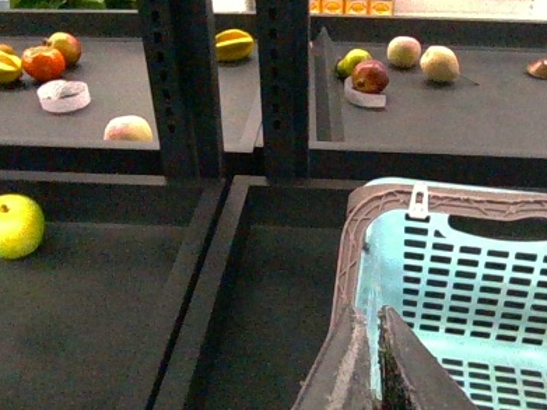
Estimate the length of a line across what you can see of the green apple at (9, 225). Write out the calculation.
True size: about 8.9 cm
Edges: (9, 193), (9, 259)
Size in the image = 259 - 193 = 66 px
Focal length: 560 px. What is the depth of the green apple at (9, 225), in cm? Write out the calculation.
Depth = focal length * true size / size in the image = 560 * 8.9 / 66 = 75.5 cm
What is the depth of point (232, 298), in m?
0.686
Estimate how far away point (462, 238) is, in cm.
54.8
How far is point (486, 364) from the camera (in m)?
0.588
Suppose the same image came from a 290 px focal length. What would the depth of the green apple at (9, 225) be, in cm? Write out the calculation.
Depth = focal length * true size / size in the image = 290 * 8.9 / 66 = 39.1 cm
